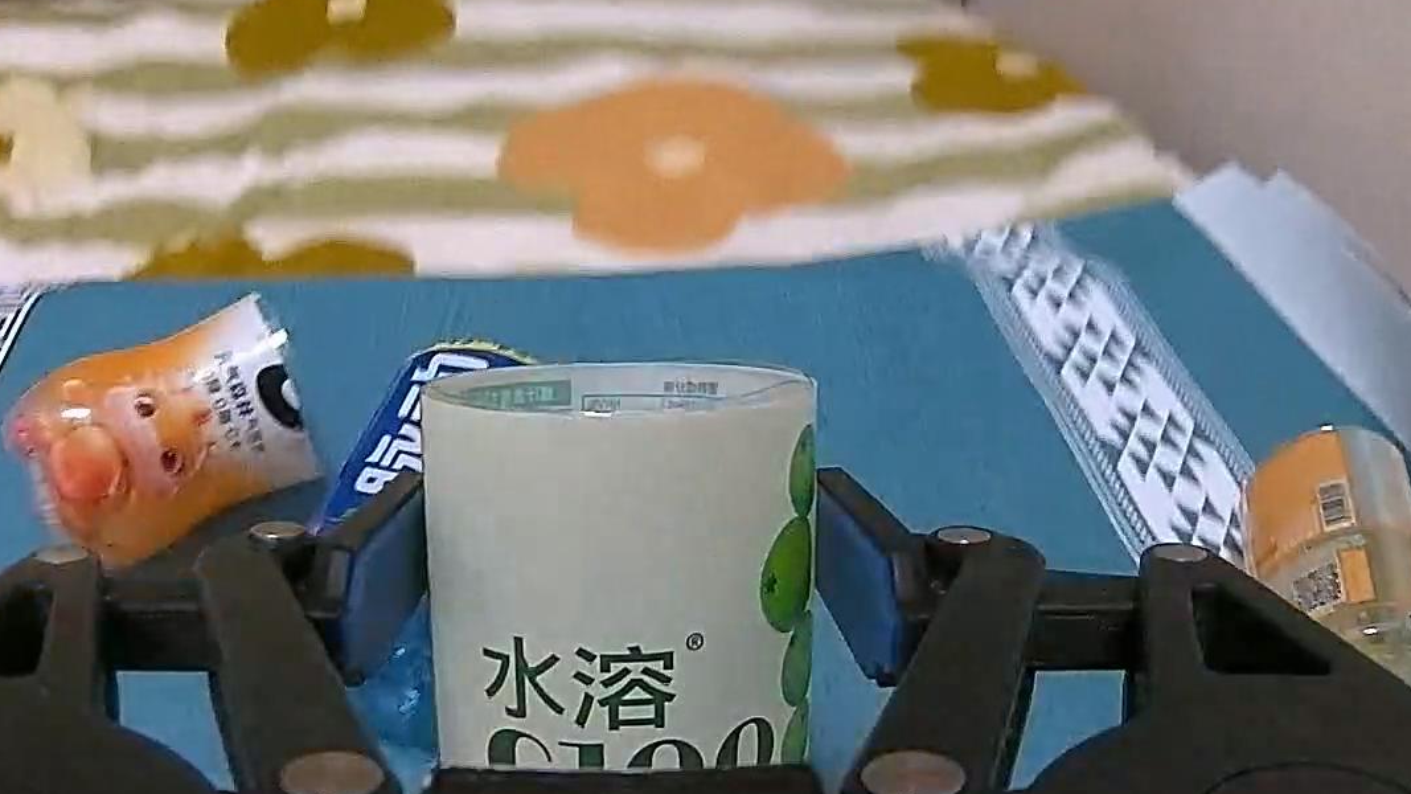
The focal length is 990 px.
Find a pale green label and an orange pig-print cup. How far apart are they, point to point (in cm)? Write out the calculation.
Pale green label: pixel (624, 569), depth: about 11.5 cm
Orange pig-print cup: pixel (168, 443), depth: about 24.0 cm
Offset across the image: about 12.1 cm
Depth offset = 24.0 - 11.5 = 12.5 cm
Straight-line distance = sqrt(offset across the image^2 + depth offset^2) = sqrt(12.1^2 + 12.5^2) = 17.4 cm
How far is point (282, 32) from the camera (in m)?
1.017
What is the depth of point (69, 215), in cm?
77.5
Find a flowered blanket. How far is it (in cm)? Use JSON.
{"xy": [512, 132], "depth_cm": 86.1}
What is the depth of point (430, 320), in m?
0.366
